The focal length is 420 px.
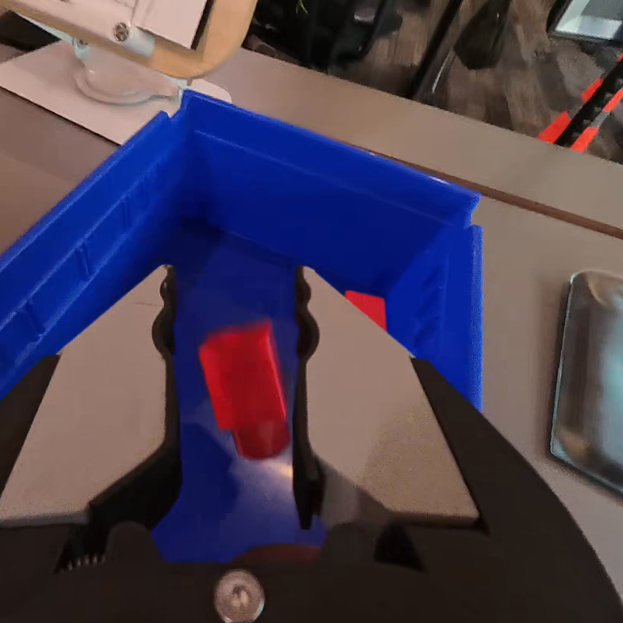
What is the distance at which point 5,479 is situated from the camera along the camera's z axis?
0.193 feet

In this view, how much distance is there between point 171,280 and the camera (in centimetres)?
12.3

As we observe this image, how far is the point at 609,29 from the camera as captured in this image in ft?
2.157

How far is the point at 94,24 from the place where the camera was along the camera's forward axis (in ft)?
0.906

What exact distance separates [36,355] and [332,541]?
0.672 feet

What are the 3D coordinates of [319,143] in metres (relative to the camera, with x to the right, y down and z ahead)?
(0.002, -0.118, 0.296)

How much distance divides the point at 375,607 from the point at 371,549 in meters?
0.010

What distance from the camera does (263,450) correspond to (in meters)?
0.172

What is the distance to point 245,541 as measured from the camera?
222 mm

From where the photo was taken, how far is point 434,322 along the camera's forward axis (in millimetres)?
263

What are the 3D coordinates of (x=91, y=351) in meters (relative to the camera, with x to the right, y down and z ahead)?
(-0.050, 0.009, 0.086)

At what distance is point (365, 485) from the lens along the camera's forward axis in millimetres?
70

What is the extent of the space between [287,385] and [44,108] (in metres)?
0.381

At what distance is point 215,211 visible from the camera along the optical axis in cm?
34.6

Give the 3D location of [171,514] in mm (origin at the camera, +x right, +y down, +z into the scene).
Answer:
(-78, 109, 217)

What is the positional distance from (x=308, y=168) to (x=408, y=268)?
0.110 meters
